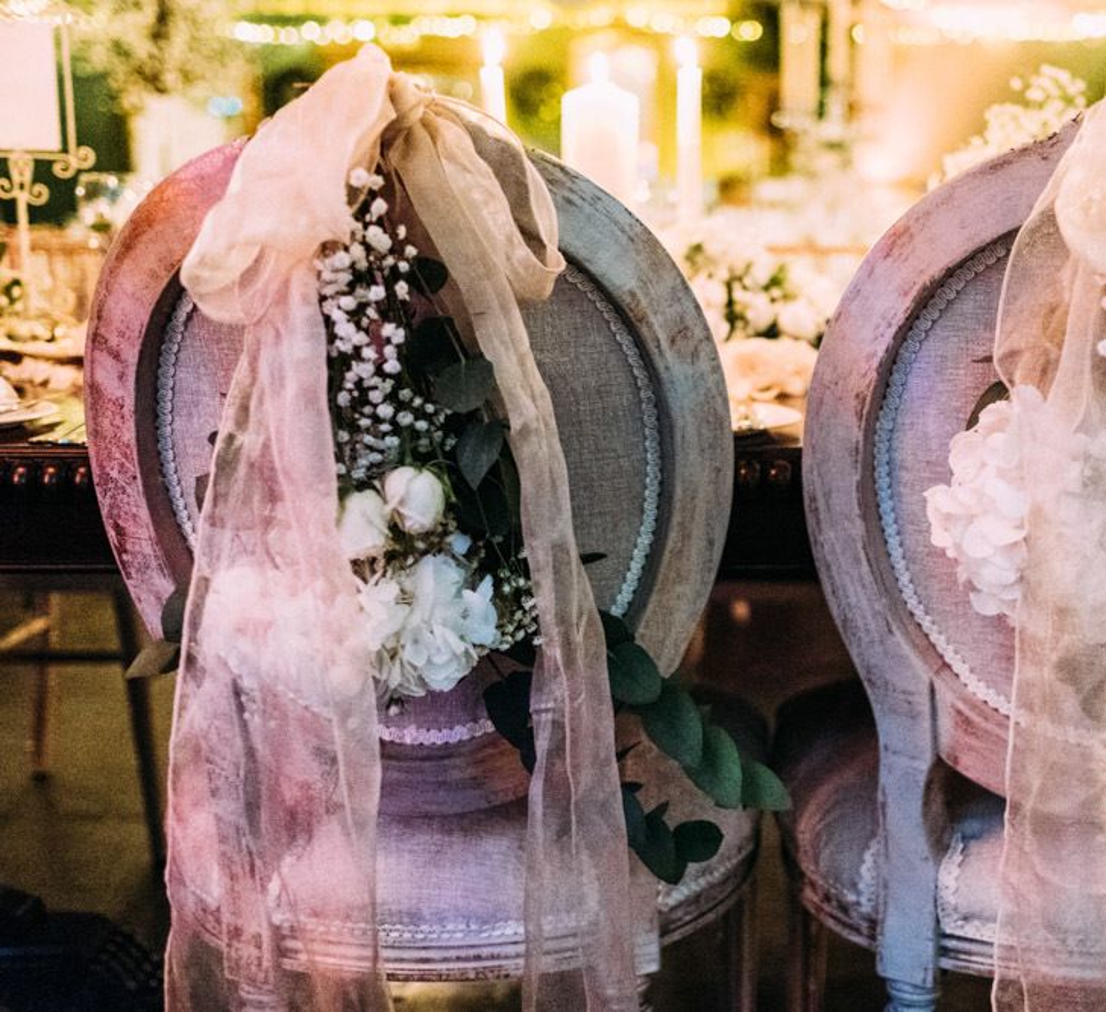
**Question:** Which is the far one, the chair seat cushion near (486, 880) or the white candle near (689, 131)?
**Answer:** the white candle

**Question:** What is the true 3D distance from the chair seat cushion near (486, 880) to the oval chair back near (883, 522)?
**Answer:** 0.42 m

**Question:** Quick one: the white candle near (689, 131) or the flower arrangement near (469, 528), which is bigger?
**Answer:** the flower arrangement

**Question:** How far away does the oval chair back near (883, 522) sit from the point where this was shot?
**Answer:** 1.56 m

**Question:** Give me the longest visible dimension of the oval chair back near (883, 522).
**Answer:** 0.62 m

